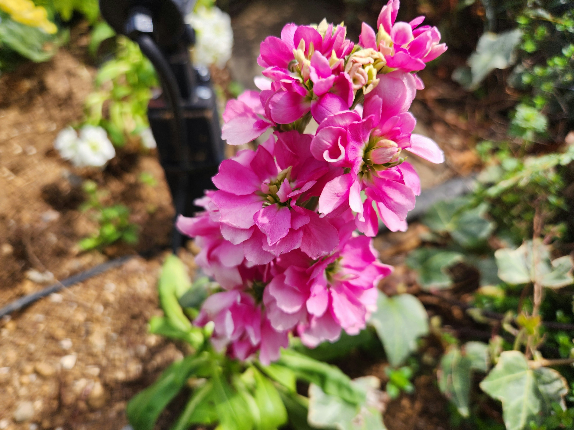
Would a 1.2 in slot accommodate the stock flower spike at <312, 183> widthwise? no
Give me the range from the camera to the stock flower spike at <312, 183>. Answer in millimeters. 151 mm
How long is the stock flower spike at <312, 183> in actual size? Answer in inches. 5.7 in
